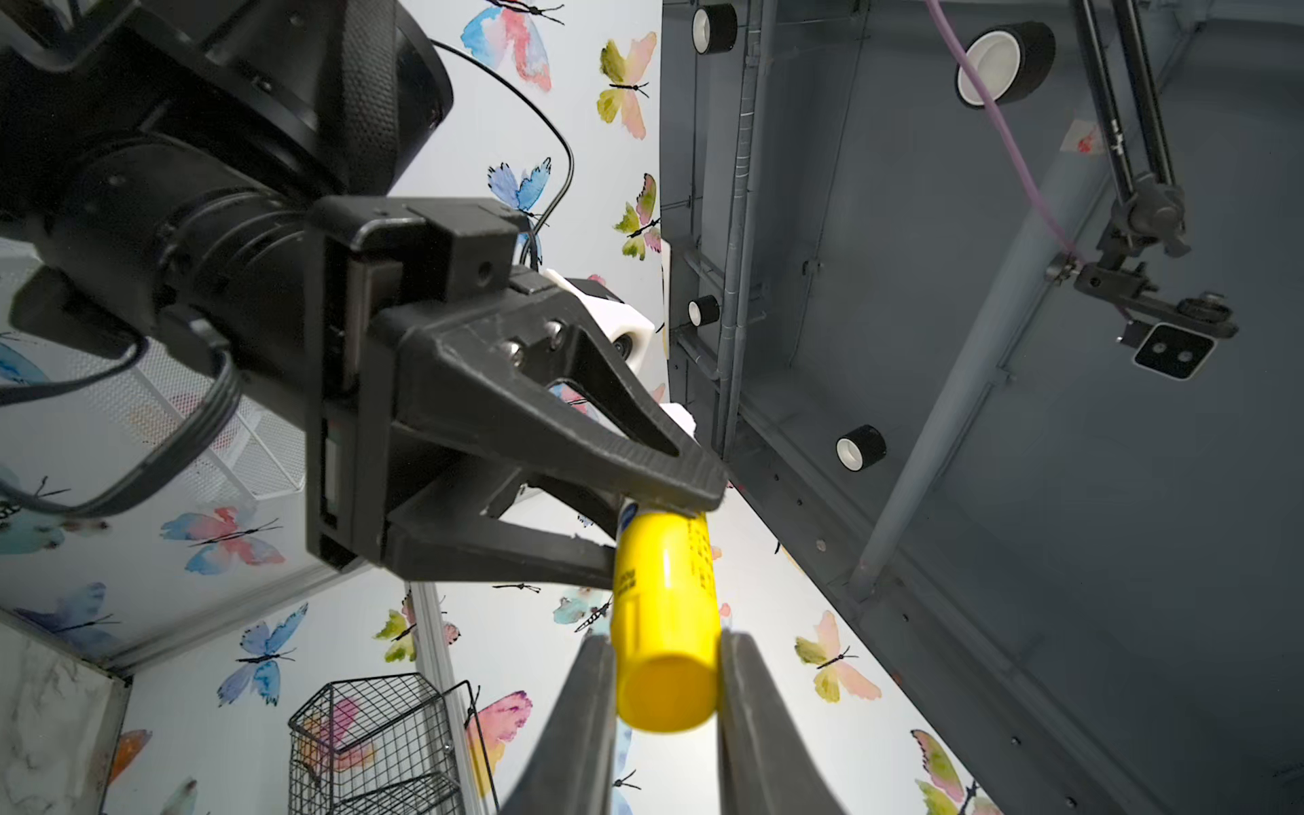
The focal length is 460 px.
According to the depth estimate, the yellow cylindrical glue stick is 94mm from the camera.
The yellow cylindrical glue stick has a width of 22mm.
